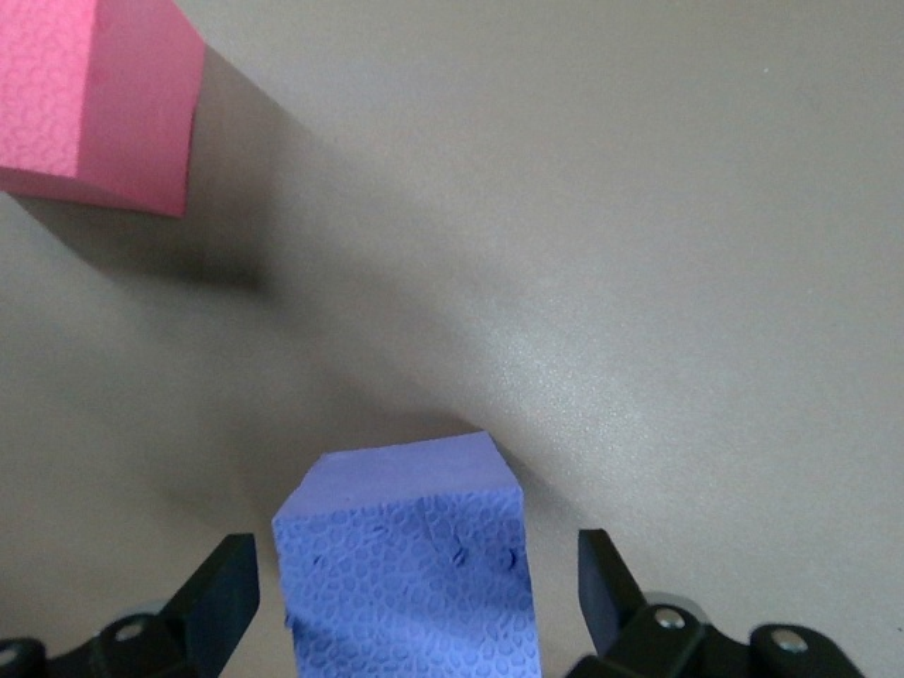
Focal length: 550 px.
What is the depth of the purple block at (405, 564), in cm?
13.0
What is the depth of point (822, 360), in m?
0.197
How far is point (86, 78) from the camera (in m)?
0.124
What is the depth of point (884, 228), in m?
0.196
